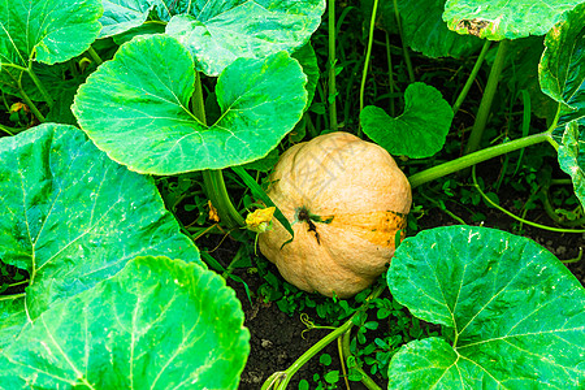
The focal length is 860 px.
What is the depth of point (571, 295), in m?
1.135
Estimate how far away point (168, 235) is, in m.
1.105
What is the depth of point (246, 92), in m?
1.114
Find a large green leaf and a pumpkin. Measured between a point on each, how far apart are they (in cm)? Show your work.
Large green leaf: pixel (167, 121), depth ≈ 109.7 cm
Pumpkin: pixel (336, 213), depth ≈ 127.7 cm
Offset across the image ≈ 25.5 cm
Depth offset = 127.7 − 109.7 = 18.0 cm
Straight-line distance = √(offset across the image² + depth offset²) = √(25.5² + 18.0²) = 31.2 cm
